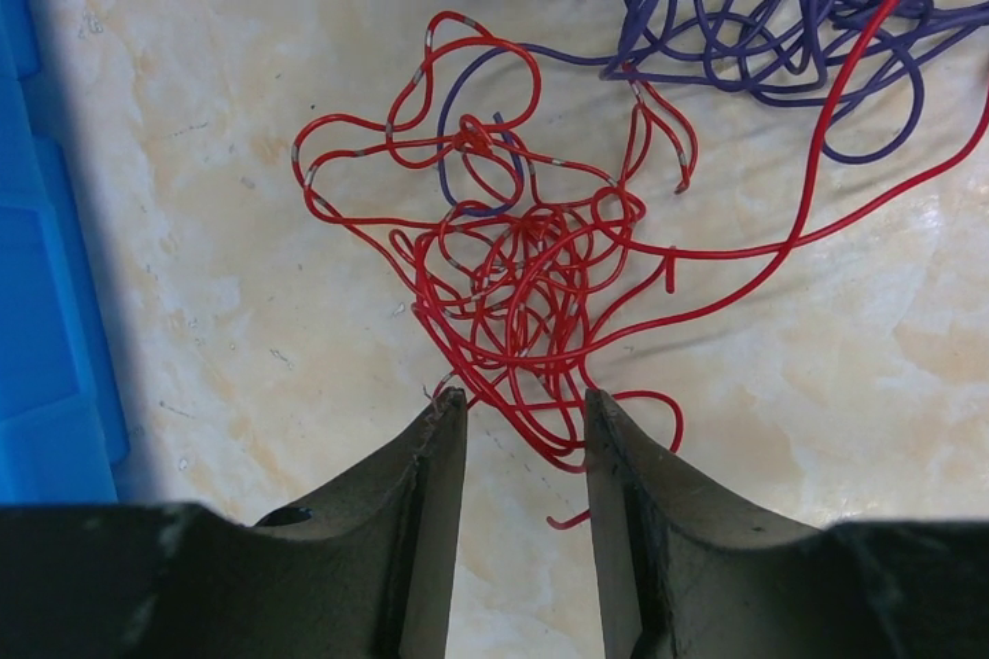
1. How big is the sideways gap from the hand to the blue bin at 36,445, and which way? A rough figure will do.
Left by 0.16 meters.
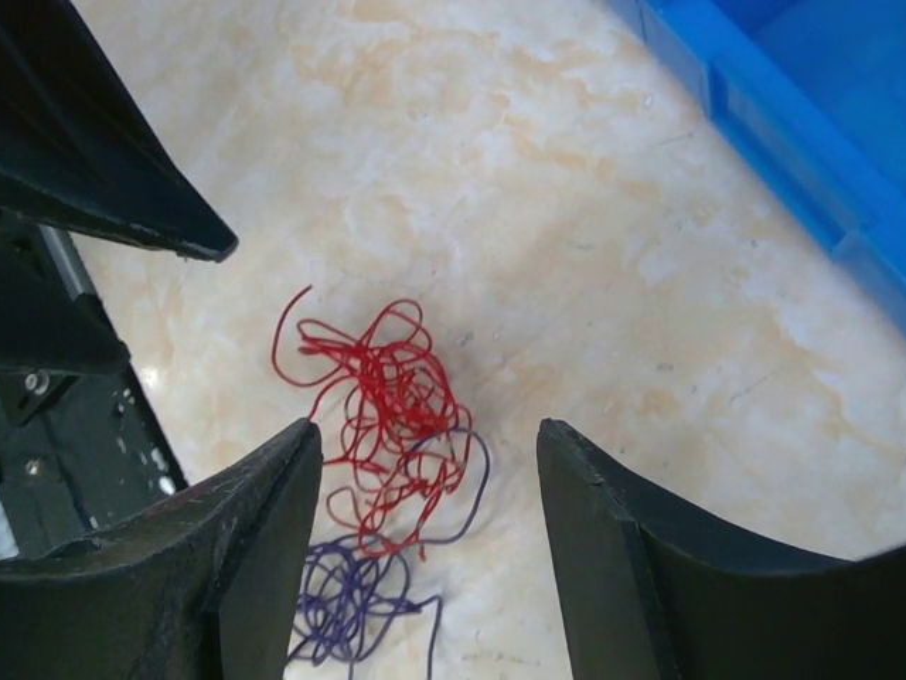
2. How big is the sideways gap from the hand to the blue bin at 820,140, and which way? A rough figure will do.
Right by 0.12 meters.
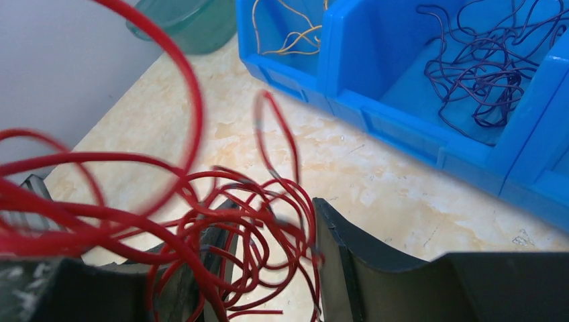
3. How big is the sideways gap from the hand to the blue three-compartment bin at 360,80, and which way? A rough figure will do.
Right by 0.07 meters.
